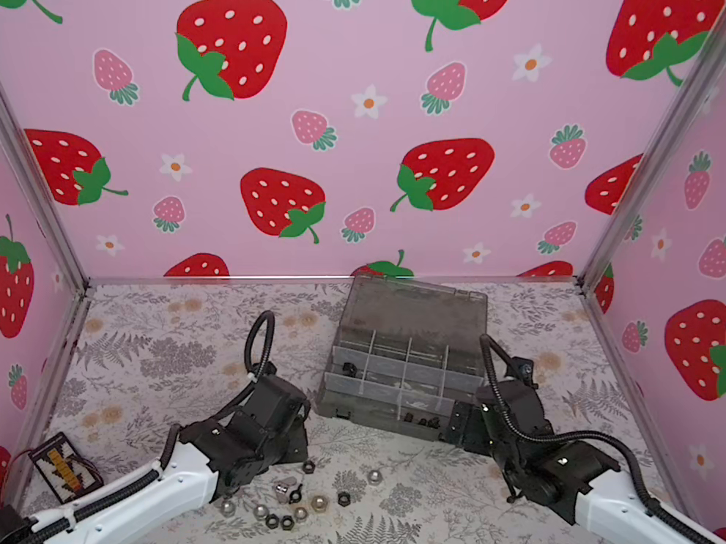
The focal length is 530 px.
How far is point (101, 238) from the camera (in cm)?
118.3
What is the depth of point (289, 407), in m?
0.66
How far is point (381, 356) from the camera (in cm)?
108.4
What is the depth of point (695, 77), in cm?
89.5
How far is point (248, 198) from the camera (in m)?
1.11
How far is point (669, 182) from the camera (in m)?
1.01
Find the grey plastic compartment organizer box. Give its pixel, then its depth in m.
(412, 339), 1.149 m
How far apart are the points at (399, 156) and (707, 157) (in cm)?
52.1
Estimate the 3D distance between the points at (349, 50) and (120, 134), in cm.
44.3
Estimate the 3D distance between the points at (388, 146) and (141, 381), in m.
0.66
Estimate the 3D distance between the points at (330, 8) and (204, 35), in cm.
20.8
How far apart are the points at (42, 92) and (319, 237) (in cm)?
58.9
